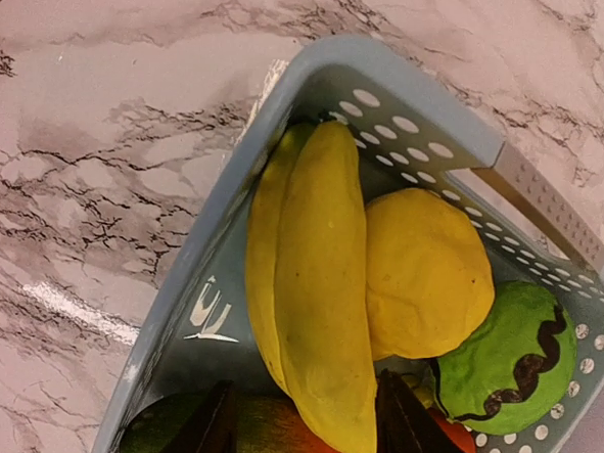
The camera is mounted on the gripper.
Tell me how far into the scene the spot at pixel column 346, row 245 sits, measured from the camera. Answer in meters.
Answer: 0.114 meters or so.
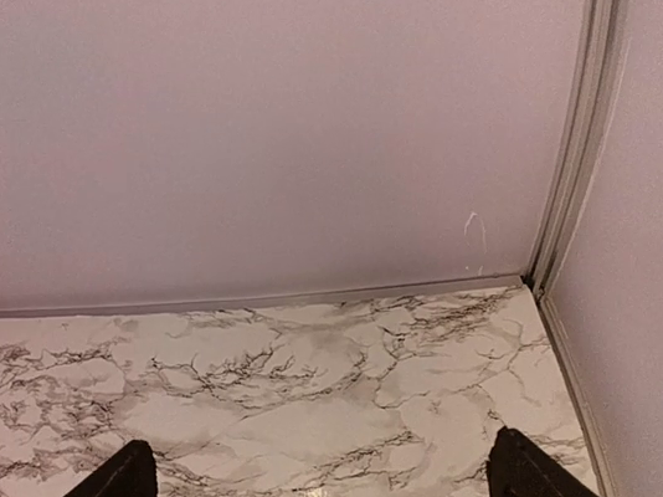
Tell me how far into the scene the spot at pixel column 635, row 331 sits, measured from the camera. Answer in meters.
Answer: 0.332 meters or so.
